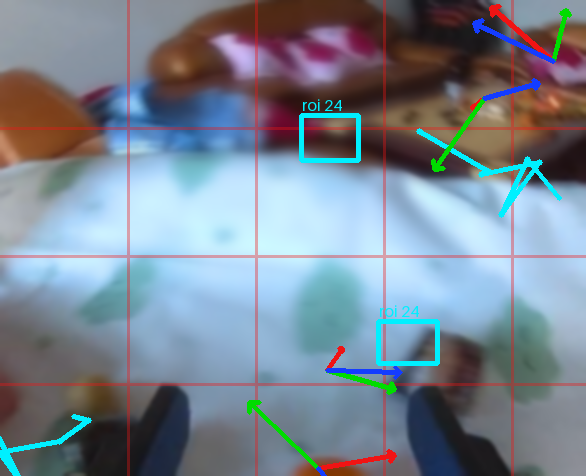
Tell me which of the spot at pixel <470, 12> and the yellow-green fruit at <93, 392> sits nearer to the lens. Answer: the yellow-green fruit at <93, 392>
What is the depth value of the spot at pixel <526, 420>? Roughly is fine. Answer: 20 cm
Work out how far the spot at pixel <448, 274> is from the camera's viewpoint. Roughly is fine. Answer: 26 cm
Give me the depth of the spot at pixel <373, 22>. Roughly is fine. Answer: 328 cm
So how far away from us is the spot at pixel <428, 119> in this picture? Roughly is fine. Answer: 162 cm
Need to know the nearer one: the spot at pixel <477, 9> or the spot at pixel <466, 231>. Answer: the spot at pixel <466, 231>
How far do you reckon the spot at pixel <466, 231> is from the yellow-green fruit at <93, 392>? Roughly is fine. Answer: 23 cm
